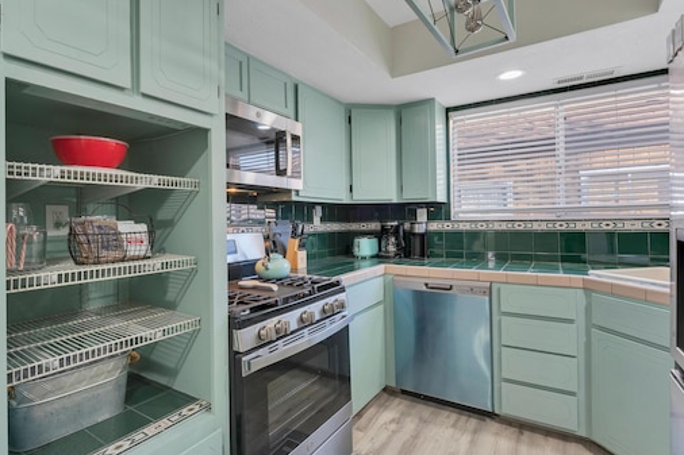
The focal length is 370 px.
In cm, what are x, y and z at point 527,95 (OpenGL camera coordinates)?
(137, 99, -281)

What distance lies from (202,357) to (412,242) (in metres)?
2.06

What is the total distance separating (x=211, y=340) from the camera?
1.24m

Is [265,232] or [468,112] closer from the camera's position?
[265,232]

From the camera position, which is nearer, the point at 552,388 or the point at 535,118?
the point at 552,388

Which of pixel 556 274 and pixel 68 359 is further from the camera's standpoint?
pixel 556 274

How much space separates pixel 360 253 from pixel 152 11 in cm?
223

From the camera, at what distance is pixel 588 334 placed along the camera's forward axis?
2.07 m

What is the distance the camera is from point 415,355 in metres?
2.49

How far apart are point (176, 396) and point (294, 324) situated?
19.7 inches

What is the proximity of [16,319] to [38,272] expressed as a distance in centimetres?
45

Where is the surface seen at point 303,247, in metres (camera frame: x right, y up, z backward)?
(-0.27, -0.13, -2.50)

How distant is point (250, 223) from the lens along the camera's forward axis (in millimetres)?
2245

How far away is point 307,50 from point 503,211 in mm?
1943

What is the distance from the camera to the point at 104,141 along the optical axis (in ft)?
3.31

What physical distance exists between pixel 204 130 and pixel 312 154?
1221 mm

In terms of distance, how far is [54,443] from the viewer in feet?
3.37

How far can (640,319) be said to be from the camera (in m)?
1.81

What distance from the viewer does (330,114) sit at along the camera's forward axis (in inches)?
103

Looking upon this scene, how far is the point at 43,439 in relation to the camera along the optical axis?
1014 mm

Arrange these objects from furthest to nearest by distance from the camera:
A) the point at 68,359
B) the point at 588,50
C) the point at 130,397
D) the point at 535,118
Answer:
the point at 535,118 > the point at 588,50 > the point at 130,397 > the point at 68,359

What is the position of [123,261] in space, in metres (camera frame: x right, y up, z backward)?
(-0.67, -0.10, -1.09)

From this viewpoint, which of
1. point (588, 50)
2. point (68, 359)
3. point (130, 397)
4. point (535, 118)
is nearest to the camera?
point (68, 359)
